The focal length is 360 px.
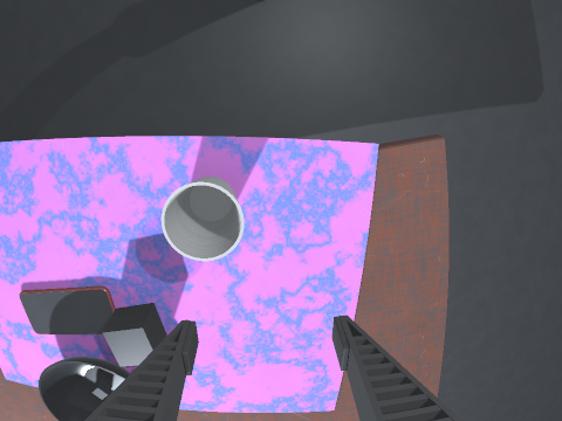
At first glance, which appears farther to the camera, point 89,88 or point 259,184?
point 89,88

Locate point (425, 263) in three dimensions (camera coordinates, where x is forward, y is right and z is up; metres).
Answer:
(0.446, 0.190, -0.070)

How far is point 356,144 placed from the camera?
1.280ft

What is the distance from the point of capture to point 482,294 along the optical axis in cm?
122.6

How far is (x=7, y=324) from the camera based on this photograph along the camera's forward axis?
1.402ft

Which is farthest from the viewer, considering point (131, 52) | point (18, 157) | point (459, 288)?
point (459, 288)

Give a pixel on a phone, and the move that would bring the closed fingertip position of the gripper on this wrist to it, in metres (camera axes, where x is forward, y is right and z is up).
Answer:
[68,310], offset (0.276, -0.280, -0.088)

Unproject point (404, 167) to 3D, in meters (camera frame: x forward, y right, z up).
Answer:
(0.405, 0.145, 0.050)

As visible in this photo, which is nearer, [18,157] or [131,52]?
[18,157]

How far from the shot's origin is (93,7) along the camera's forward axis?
2.721 feet

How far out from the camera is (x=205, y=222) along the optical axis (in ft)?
1.292

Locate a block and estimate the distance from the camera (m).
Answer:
(102, 388), 0.445 m

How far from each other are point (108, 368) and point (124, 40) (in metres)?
0.863

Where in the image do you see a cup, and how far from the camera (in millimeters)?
[203,219], 398 millimeters

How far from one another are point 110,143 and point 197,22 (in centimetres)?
67.6

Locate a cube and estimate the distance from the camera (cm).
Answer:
(134, 333), 37.8 cm

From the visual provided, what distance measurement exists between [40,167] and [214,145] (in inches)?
8.63

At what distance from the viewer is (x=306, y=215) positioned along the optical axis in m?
0.410

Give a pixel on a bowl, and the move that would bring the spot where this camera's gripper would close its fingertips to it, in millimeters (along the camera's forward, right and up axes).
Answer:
(76, 386), offset (318, -312, -231)

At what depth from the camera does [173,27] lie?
876 millimetres

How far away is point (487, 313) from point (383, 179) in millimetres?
1206

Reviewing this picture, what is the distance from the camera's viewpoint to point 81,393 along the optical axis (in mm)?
463
